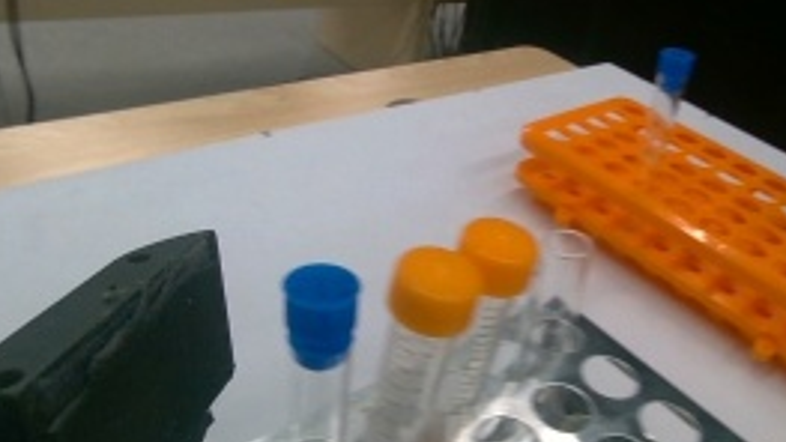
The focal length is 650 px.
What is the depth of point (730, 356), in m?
0.344
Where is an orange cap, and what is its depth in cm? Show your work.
Location: (437, 288)
Edge pixels: (393, 281), (477, 302)
Apparent size = √((477 - 393)² + (302 - 281)²) = 87 px
Actual size ≈ 1.9 cm
Distance = focal length · actual size / apparent size = 650 · 1.9 / 87 = 14.2 cm
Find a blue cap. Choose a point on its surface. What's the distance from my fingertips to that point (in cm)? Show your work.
Where the fingertips would meet: pixel (535, 253), depth ≈ 11.2 cm
Blue cap: pixel (321, 285), depth ≈ 13.7 cm
Forward = object depth - fingertip depth = 13.7 - 11.2 = 2.5 cm
Right of the fingertips ≈ -4.3 cm
Down from the fingertips ≈ 0.7 cm
Distance = √(forward² + right² + down²) = √(2.5² + (-4.3)² + 0.7²) = 5.0 cm
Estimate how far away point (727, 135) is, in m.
0.576
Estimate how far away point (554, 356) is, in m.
0.213
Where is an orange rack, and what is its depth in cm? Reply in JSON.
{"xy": [760, 252], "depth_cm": 34.6}
